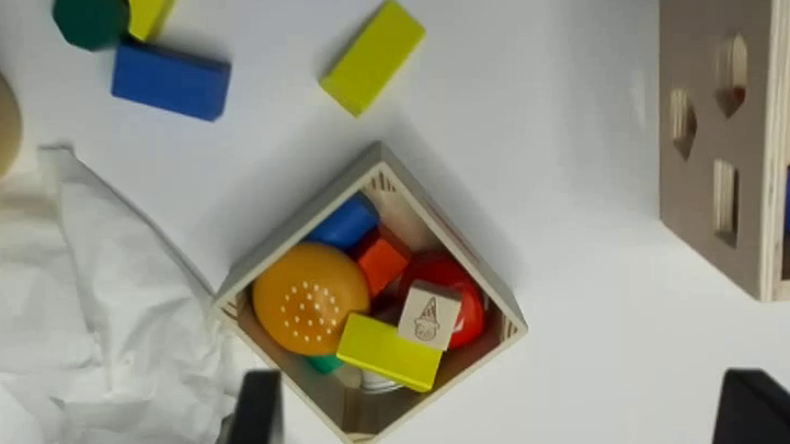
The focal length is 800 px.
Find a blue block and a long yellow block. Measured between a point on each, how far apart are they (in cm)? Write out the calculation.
Blue block: pixel (171, 80), depth ≈ 44.9 cm
Long yellow block: pixel (390, 36), depth ≈ 45.3 cm
Offset in the image plane ≈ 12.5 cm
Depth offset = 45.3 − 44.9 = 0.4 cm
Straight-line distance = √(offset in the image plane² + depth offset²) = √(12.5² + 0.4²) = 12.5 cm
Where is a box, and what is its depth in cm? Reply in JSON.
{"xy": [362, 414], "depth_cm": 51.5}
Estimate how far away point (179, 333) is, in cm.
49.8
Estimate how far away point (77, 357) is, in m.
0.486
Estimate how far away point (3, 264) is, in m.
0.475
